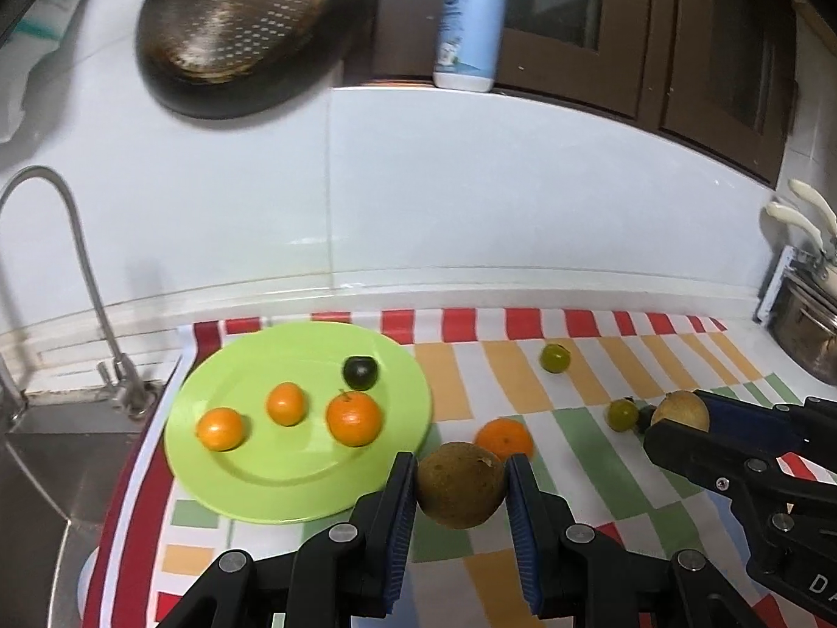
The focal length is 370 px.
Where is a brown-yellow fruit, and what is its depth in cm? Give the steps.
Position in the image: (459, 481)
Edges: (417, 485), (505, 485)
Apparent span = 505 − 417 = 88 px
Actual span ≈ 2.6 cm
Depth = focal length × actual span ÷ apparent span = 370 × 2.6 ÷ 88 = 10.9 cm
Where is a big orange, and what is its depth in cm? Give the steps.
Position in the image: (503, 437)
Edges: (484, 425), (532, 455)
Apparent span = √((532 − 484)² + (455 − 425)²) = 57 px
Actual span ≈ 3.9 cm
Depth = focal length × actual span ÷ apparent span = 370 × 3.9 ÷ 57 = 25.3 cm
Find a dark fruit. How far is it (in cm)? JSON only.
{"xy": [361, 371], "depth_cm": 29.2}
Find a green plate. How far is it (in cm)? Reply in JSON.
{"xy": [294, 472], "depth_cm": 23.2}
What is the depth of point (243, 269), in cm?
32.4
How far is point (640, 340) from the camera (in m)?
0.426
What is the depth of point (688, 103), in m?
0.354
